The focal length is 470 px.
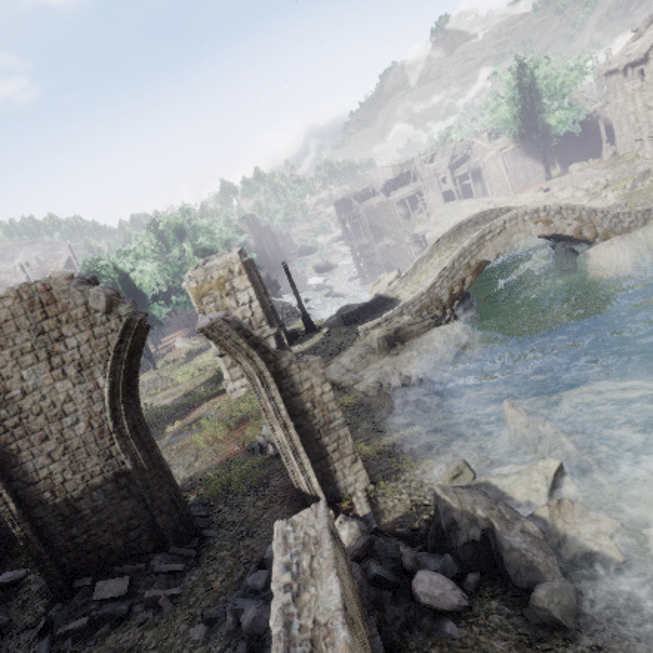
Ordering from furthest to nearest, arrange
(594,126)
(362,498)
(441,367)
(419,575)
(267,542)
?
(594,126) > (441,367) > (362,498) > (267,542) > (419,575)

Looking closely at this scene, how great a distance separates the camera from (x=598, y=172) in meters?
39.7

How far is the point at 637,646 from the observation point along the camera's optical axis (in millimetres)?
7151

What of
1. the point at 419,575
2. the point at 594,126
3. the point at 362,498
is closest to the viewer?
the point at 419,575

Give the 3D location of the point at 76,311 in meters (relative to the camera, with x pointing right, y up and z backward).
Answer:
(-5.23, 0.34, -10.03)

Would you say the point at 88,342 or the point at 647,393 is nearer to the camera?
the point at 88,342

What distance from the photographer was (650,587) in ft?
27.4

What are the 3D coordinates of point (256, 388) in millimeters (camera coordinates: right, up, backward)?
(-1637, -1442, -11370)

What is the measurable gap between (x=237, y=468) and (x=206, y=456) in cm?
311

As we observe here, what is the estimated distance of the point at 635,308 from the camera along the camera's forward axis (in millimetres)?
20673

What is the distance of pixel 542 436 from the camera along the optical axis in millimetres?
13469

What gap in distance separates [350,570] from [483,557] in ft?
9.39

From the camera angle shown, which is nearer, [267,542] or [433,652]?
[433,652]

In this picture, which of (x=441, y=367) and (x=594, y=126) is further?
(x=594, y=126)

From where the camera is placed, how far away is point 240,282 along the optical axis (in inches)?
823

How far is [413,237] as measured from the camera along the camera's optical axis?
66947 mm

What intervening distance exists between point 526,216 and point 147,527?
2287cm

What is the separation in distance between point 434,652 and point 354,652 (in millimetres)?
3491

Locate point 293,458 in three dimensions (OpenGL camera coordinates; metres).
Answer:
(-0.78, -3.15, -11.70)

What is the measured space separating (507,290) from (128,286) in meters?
24.8

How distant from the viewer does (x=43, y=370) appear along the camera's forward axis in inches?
399

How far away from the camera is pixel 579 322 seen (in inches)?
853

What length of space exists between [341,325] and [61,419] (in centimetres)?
1967
